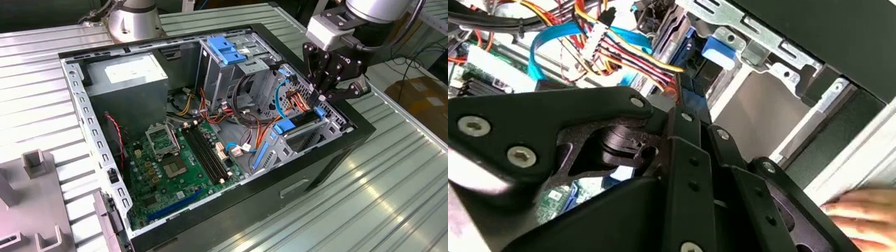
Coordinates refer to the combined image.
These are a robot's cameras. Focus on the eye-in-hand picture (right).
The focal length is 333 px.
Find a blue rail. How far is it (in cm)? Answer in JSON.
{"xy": [718, 52], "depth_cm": 16.0}
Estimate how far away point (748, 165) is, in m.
0.121
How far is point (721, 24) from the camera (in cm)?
15.0
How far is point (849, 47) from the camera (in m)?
0.151
